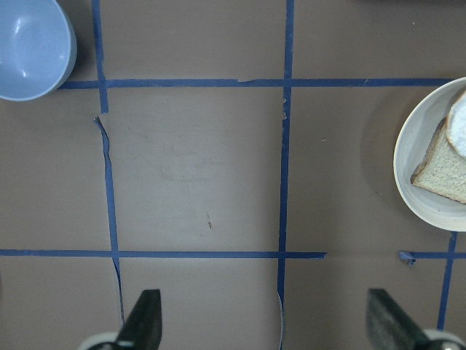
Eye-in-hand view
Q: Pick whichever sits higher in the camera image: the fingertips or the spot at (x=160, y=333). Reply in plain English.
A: In the camera image, the fingertips appear higher than the spot at (x=160, y=333).
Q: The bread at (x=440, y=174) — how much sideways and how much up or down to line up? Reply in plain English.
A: Move the gripper 25.3cm to the right and 2.8cm up.
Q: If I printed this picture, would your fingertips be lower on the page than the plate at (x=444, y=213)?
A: Yes.
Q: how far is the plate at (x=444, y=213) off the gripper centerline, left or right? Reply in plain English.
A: Should be 27.0cm to the right.
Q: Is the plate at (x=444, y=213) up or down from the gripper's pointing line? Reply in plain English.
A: To aim directly at the plate at (x=444, y=213), the end effector must shift, in its own frame, down.
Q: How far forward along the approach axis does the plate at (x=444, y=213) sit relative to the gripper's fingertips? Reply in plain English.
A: Looks like 30.0cm.
